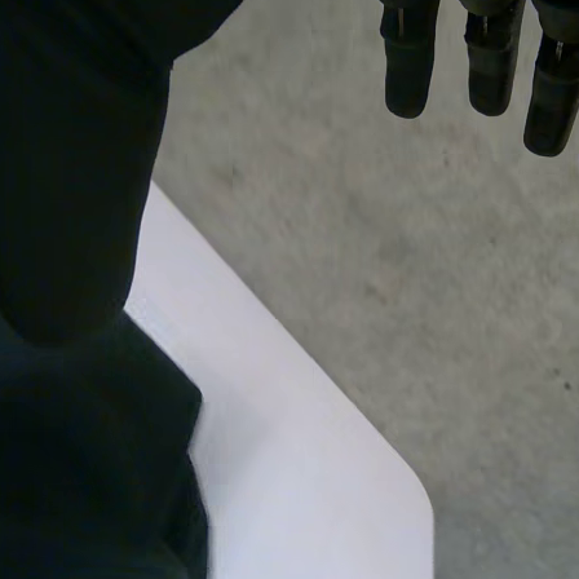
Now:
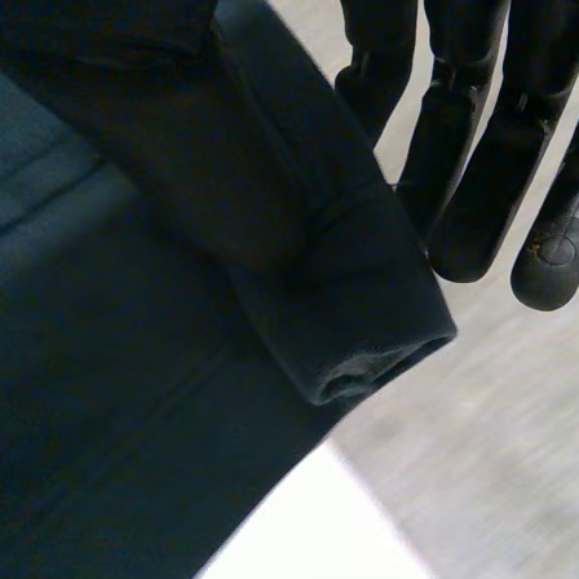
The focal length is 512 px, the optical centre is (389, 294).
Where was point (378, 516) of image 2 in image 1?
[225, 263]
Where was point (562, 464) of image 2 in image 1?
[403, 199]
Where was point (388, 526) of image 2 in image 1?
[236, 273]
